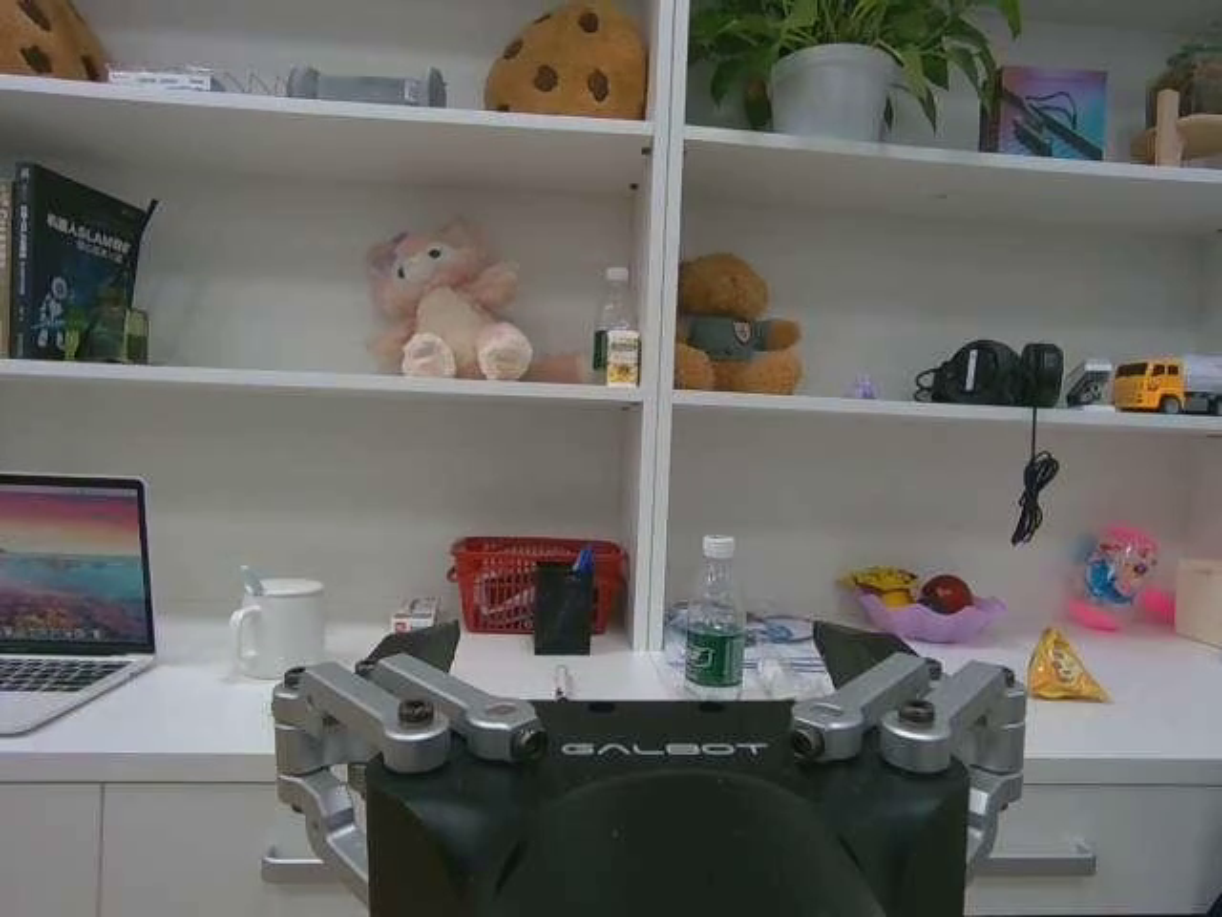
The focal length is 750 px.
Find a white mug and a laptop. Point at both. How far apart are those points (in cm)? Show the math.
White mug: at (287, 625), depth ≈ 80.4 cm
Laptop: at (67, 593), depth ≈ 80.9 cm
Difference across the image ≈ 24.7 cm
Depth difference = 80.9 - 80.4 = 0.5 cm
Straight-line distance = sqrt(difference across the image^2 + depth difference^2) = sqrt(24.7^2 + 0.5^2) = 24.7 cm
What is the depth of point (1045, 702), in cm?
83.8
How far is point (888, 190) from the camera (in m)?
1.110
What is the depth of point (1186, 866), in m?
0.697
